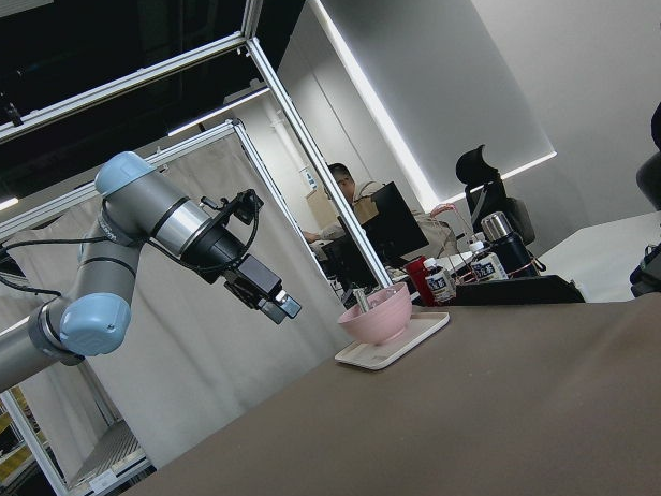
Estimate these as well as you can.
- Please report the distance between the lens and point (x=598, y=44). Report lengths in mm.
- The camera is 2597 millimeters from point (x=598, y=44).
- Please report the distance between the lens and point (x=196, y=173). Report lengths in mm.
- The camera is 1982 millimeters from point (x=196, y=173).
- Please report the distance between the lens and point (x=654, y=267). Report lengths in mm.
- The camera is 714 millimeters from point (x=654, y=267).
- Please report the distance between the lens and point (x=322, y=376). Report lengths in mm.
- The camera is 1235 millimeters from point (x=322, y=376).
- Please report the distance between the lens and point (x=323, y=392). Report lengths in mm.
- The camera is 1093 millimeters from point (x=323, y=392).
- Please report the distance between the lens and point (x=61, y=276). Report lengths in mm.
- The camera is 1798 millimeters from point (x=61, y=276).
